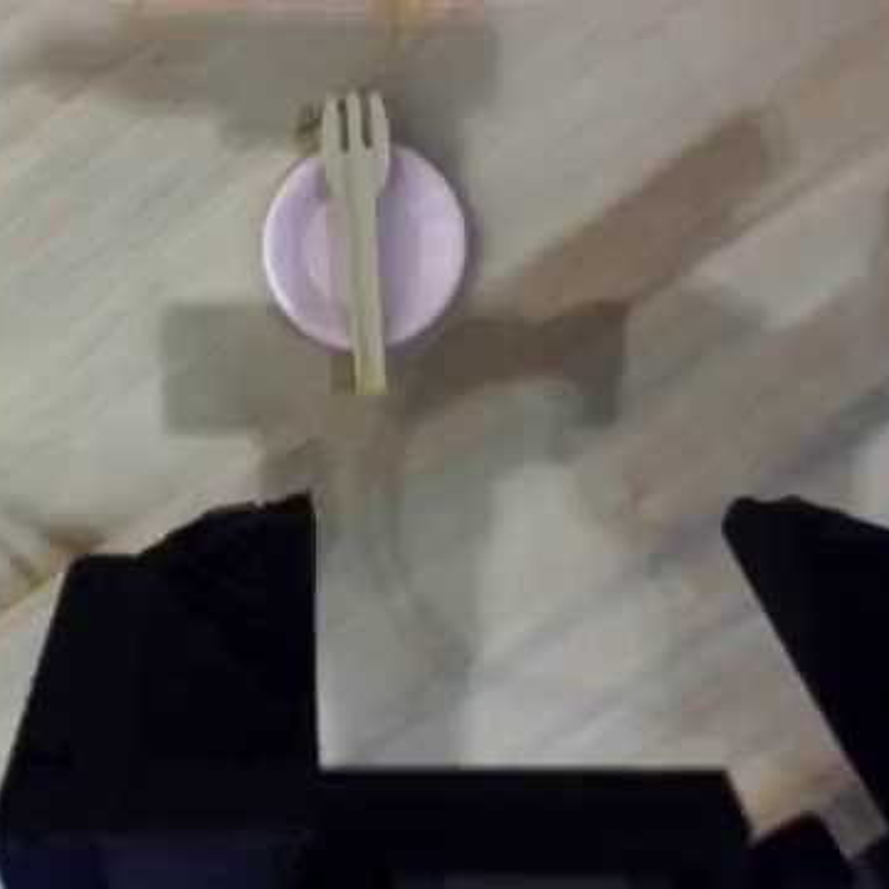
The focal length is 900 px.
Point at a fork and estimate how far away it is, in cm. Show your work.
Pixel: (356, 238)
Opposite edges: (354, 90), (354, 366)
Size in pixels = 366 - 90 = 276 px
True size: about 10.5 cm
Depth = focal length * true size / size in pixels = 900 * 10.5 / 276 = 34.2 cm
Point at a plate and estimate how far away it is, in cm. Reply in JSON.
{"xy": [413, 248], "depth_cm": 35.3}
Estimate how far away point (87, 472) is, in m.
0.370
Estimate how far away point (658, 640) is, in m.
0.417
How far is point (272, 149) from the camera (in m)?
0.345
